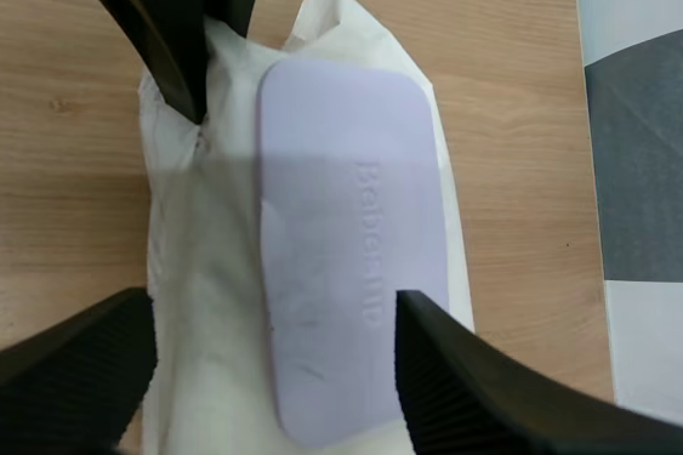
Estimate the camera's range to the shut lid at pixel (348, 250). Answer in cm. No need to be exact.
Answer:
14cm.
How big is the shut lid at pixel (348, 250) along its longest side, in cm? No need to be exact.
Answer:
It measures roughly 12cm.
